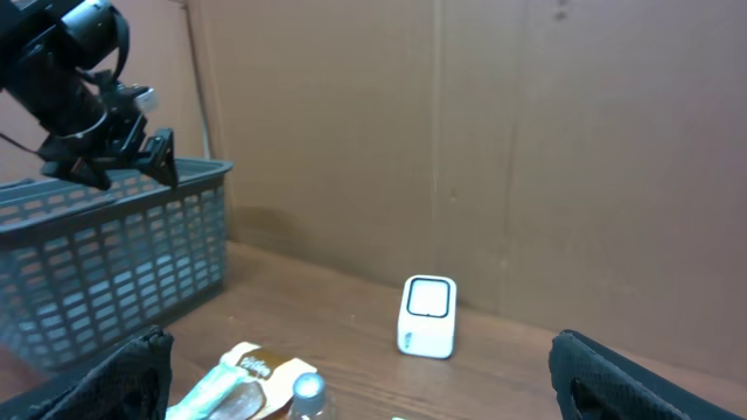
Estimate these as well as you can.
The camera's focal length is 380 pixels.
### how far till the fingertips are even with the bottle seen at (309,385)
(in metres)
0.186 metres

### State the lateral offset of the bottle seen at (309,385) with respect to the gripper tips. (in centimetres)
left by 5.9 centimetres

